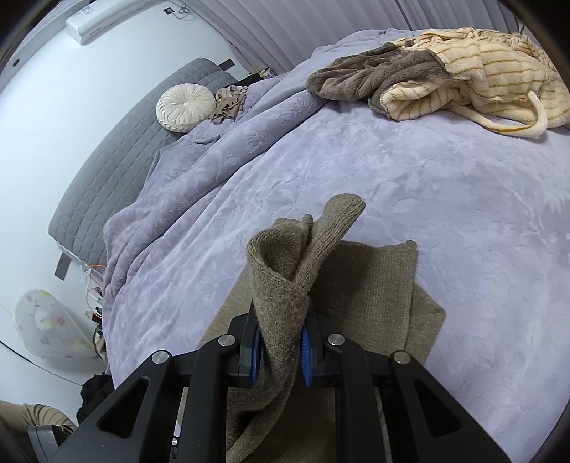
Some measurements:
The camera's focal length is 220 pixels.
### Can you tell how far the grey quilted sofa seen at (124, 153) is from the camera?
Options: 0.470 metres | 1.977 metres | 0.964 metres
0.964 metres

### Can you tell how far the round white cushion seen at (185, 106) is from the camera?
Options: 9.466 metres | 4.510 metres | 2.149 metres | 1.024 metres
1.024 metres

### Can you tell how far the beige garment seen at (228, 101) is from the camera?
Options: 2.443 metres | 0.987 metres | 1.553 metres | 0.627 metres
0.987 metres

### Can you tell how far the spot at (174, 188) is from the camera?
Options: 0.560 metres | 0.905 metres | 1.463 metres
0.560 metres

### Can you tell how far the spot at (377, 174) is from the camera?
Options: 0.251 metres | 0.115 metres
0.251 metres

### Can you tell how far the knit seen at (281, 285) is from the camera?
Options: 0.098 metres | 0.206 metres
0.098 metres

